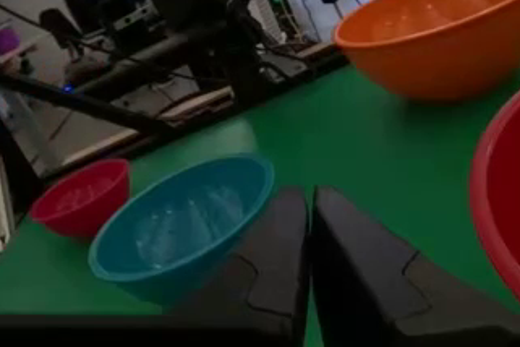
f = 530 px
- How far to the left or right of where the gripper is pointing is the orange bowl at (441,38)?
- Right 14.2 cm
- find the forward offset of the orange bowl at (441,38) from the fingertips along the approach axis
- Roughly 33.2 cm
